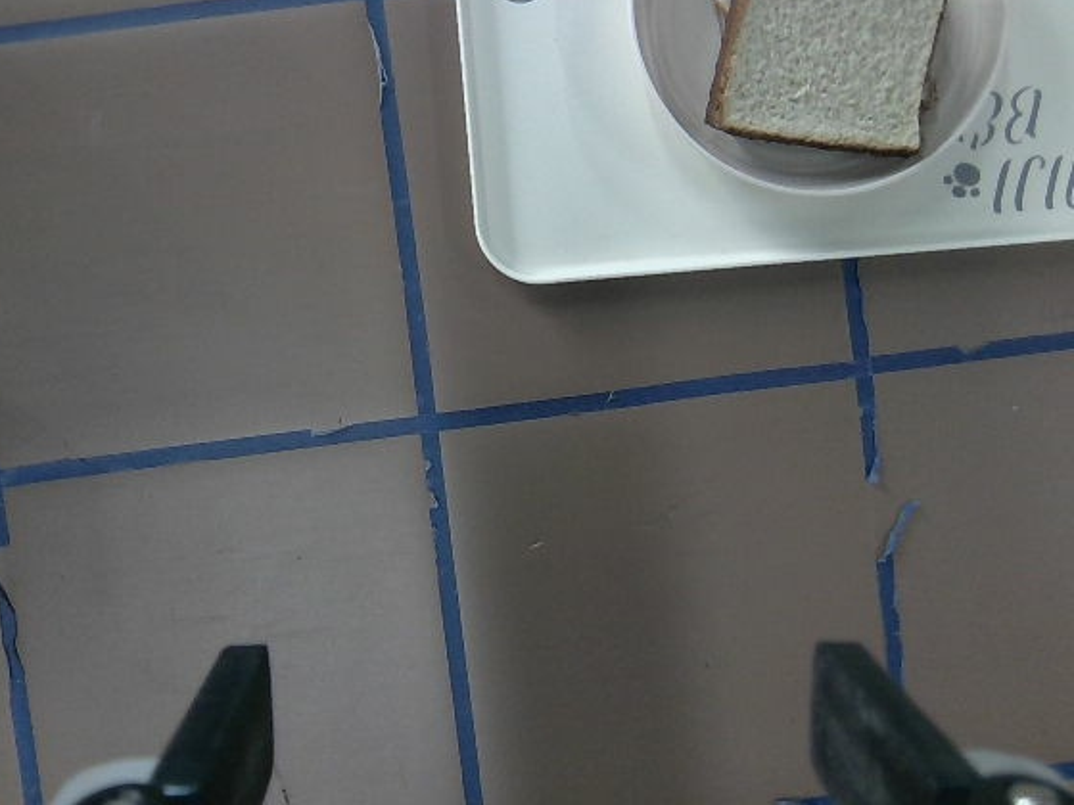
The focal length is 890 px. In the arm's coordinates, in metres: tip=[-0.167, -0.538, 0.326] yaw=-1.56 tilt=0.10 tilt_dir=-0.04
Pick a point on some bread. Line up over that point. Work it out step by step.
Bread: pixel (835, 18)
Going straight down, the gripper lands at: (486, 450)
Error right in the picture ≈ 0.174 m
Error up in the picture ≈ 0.219 m
Picture right, in the arm's axes = (cos(yaw), sin(yaw)) = (cos(-1.56), sin(-1.56)) = (0.011, -1.000)
Picture up, in the arm's axes = (-sin(yaw), cos(yaw)) = (1.000, 0.011)
Move = error right × picture right + error up × picture up = 0.174 × (0.011, -1.000) + 0.219 × (1.000, 0.011) = (0.221, -0.172) m
Goal = tip + move = (-0.167, -0.538) + (0.221, -0.172) = (0.054, -0.710) m
Length of the move = √(0.221² + (-0.172)²) = 0.280 m
Already lined up (within 0.02 m)? 0.280 ≥ 0.02, so no
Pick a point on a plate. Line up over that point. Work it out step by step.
Plate: pixel (670, 18)
Going straight down, the gripper lands at: (486, 450)
Error right in the picture ≈ 0.102 m
Error up in the picture ≈ 0.234 m
Picture right, in the arm's axes = (cos(yaw), sin(yaw)) = (cos(-1.56), sin(-1.56)) = (0.011, -1.000)
Picture up, in the arm's axes = (-sin(yaw), cos(yaw)) = (1.000, 0.011)
Move = error right × picture right + error up × picture up = 0.102 × (0.011, -1.000) + 0.234 × (1.000, 0.011) = (0.235, -0.099) m
Goal = tip + move = (-0.167, -0.538) + (0.235, -0.099) = (0.068, -0.637) m
Length of the move = √(0.235² + (-0.099)²) = 0.255 m
Already lined up (within 0.02 m)? 0.255 ≥ 0.02, so no
